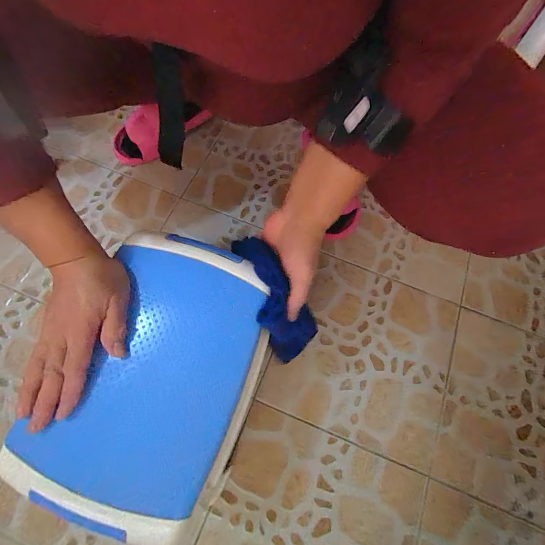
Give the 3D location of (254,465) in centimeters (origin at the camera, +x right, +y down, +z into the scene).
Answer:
(-2.8, 29.7, 45.6)

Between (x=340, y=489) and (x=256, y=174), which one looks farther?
(x=256, y=174)

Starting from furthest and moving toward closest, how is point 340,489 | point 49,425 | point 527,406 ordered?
point 527,406
point 340,489
point 49,425

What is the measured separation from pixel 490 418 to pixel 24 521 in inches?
28.88

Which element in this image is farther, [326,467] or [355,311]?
[355,311]

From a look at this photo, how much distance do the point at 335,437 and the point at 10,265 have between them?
0.657 metres

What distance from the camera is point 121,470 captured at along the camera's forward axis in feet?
0.926

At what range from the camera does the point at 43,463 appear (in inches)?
10.78

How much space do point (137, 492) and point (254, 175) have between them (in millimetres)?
560

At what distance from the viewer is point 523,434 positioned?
1.604 feet

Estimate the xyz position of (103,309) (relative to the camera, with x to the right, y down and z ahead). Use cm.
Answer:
(-17.3, 3.7, 30.3)

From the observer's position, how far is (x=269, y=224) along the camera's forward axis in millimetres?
374

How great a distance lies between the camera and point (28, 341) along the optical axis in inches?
20.15

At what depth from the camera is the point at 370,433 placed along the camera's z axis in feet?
1.579

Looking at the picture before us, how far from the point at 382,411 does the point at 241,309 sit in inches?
12.86

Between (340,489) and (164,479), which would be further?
(340,489)

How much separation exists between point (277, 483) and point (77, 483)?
0.948 ft

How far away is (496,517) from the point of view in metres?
0.448

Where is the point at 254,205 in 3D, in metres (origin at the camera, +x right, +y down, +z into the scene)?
(-0.038, -0.140, 0.618)

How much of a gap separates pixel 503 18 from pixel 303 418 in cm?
51.2

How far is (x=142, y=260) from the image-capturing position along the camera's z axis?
1.175 feet

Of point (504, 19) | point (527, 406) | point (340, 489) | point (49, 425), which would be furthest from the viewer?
point (527, 406)

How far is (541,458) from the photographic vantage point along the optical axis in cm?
47.8
